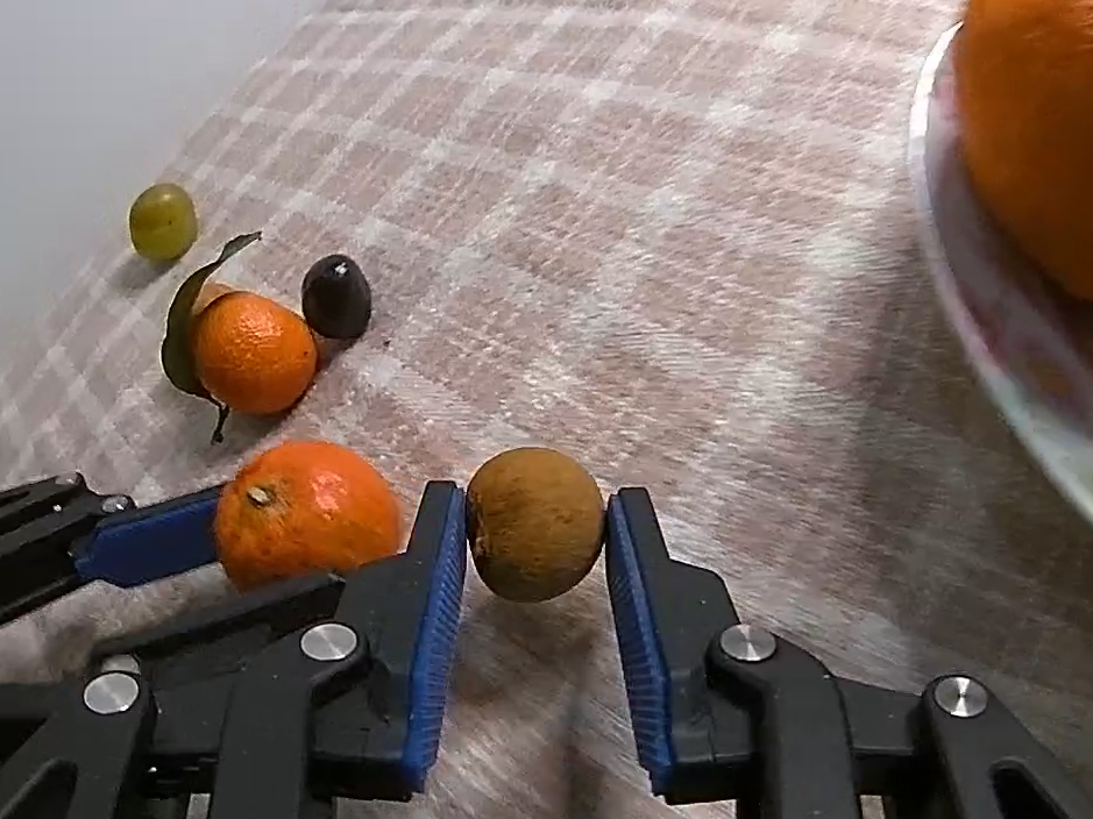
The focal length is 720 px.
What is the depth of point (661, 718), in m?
0.07
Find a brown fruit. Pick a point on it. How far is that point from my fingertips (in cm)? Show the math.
Where the fingertips would meet: at (533, 523), depth ≈ 12.9 cm
Brown fruit: at (538, 512), depth ≈ 12.0 cm
Forward = object depth − fingertip depth = 12.0 − 12.9 = -0.9 cm
Right of the fingertips ≈ 0.1 cm
Down from the fingertips ≈ -0.5 cm
Total distance = √(forward² + right² + down²) = √((-0.9)² + 0.1² + (-0.5)²) = 1.0 cm
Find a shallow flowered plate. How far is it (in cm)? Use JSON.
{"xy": [1076, 427], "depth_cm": 8.8}
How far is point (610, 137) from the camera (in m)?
0.21
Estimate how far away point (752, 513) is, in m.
0.13
